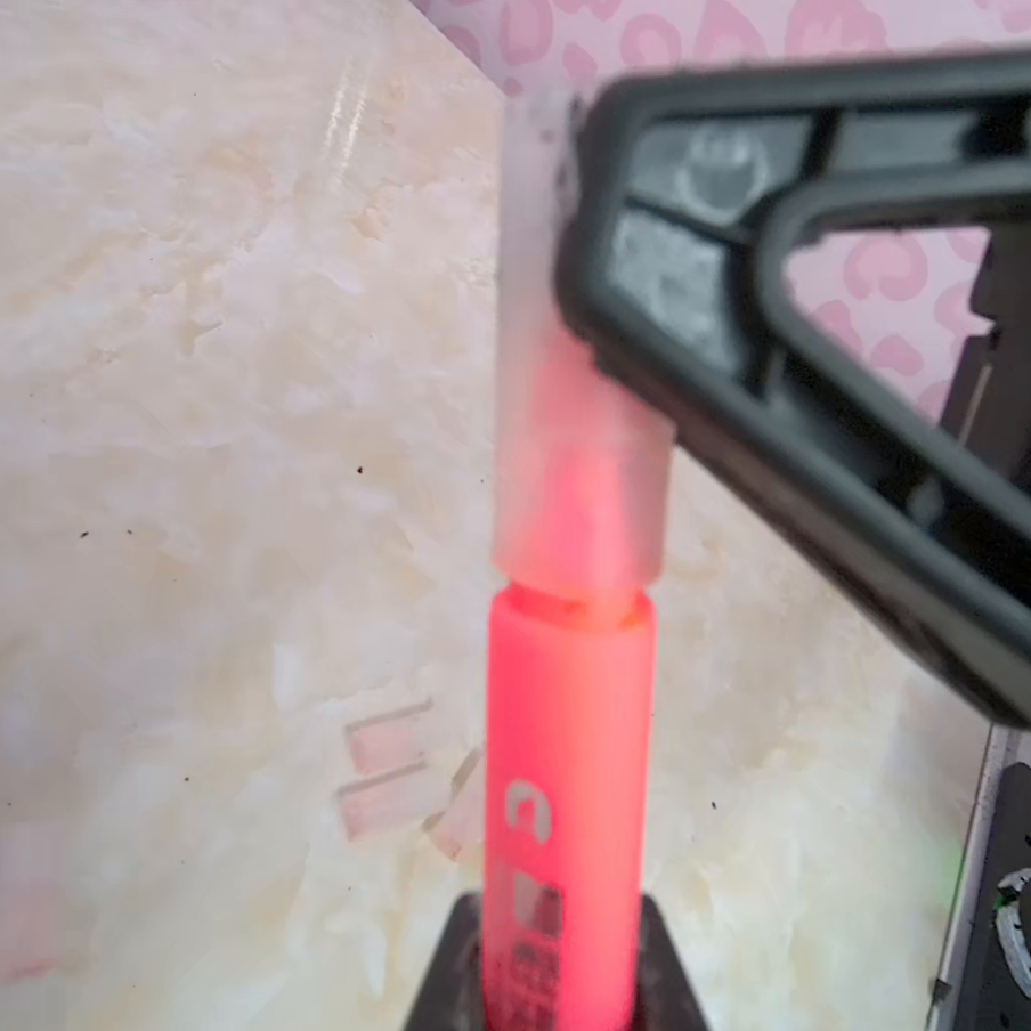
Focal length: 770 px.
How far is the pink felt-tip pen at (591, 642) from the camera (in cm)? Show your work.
Actual size ≈ 1.4 cm
Opposite edges: (489, 639), (654, 644)
Apparent size = √((654 - 489)² + (644 - 639)²) = 165 px
Depth = focal length × actual size / apparent size = 770 × 1.4 / 165 = 6.5 cm
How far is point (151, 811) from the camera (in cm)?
24.3
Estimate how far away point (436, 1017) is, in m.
0.067
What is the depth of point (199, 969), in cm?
22.7
